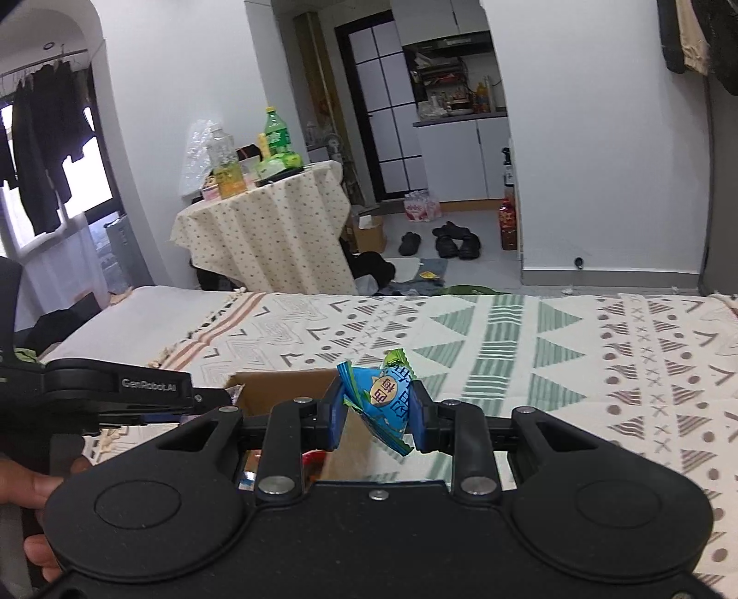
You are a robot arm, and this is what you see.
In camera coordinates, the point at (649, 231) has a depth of 1117 mm.
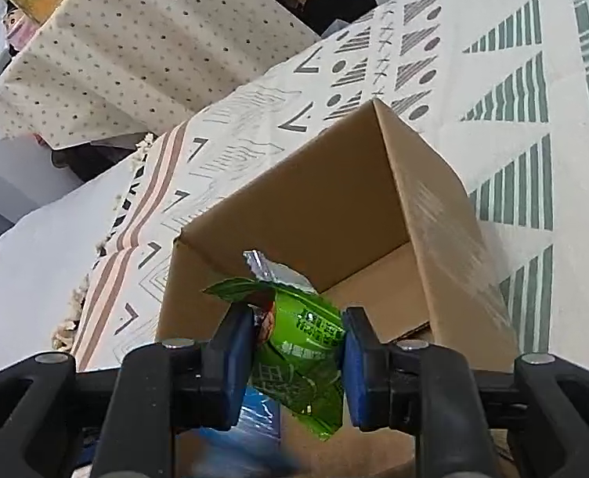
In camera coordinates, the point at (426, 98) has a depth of 442 mm.
